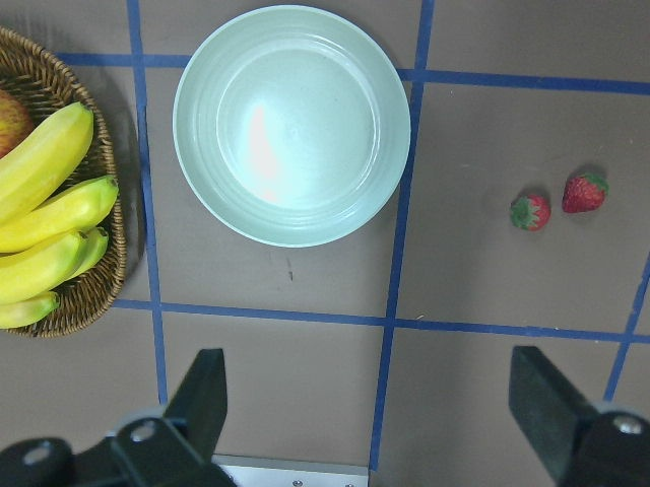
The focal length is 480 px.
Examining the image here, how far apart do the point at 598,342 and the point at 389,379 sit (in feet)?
0.70

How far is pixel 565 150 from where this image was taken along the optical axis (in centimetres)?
41.4

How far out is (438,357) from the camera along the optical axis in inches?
19.28

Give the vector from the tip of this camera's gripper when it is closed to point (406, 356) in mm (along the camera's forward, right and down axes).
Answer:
(331, 64, 80)

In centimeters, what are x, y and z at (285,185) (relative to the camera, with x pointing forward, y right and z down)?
(42.4, -4.2, -5.1)

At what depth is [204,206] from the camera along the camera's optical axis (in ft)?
1.46

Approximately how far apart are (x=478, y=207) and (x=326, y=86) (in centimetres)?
17.4

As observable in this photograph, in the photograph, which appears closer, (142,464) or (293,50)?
(142,464)

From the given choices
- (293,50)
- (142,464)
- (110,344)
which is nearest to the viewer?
(142,464)

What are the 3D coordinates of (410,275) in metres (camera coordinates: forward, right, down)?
(0.459, 0.075, 0.032)

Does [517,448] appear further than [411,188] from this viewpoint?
Yes

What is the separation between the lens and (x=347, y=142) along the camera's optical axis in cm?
41.0

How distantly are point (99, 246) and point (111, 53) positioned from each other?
16.4cm

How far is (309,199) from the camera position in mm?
426

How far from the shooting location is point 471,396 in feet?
1.66

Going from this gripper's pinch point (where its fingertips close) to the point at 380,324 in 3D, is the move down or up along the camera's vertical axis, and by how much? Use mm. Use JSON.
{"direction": "down", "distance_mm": 44}

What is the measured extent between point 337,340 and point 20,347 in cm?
33.9

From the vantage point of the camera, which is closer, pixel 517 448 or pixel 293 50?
pixel 293 50

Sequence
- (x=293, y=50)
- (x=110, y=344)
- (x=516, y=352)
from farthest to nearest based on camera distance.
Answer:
(x=110, y=344) → (x=293, y=50) → (x=516, y=352)

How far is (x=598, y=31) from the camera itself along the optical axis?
0.38 metres

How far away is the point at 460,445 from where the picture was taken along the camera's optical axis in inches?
20.82

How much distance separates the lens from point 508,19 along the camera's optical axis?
0.38m

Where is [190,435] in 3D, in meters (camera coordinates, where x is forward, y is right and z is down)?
(0.109, -0.033, 0.045)

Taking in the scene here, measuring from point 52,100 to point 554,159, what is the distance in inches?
17.24

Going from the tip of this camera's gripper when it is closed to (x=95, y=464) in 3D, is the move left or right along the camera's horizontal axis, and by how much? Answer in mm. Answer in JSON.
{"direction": "left", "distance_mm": 60}

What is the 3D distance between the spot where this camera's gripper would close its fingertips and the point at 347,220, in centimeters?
26.7

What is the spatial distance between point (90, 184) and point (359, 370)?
31.0 cm
